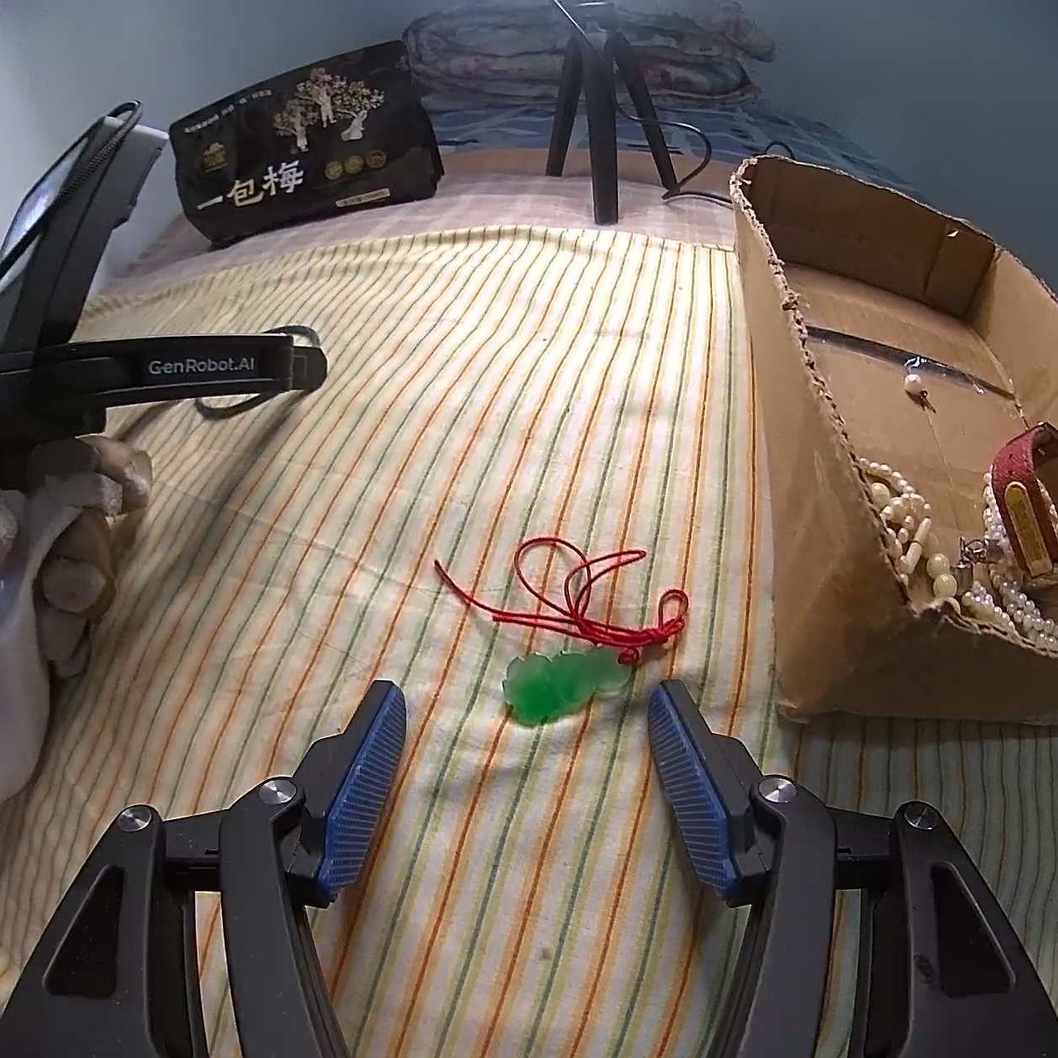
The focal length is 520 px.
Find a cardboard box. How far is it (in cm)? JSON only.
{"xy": [833, 251], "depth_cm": 21.2}
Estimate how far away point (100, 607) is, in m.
0.133
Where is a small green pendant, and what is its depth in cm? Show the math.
Position in the image: (544, 689)
Edge pixels: (505, 699), (618, 661)
Size in pixels = √((618 - 505)² + (699 - 661)²) = 119 px
Physical size ≈ 2.9 cm
Distance = focal length · physical size / size in pixels = 520 · 2.9 / 119 = 12.7 cm
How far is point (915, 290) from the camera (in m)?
0.206
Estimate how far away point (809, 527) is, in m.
0.095
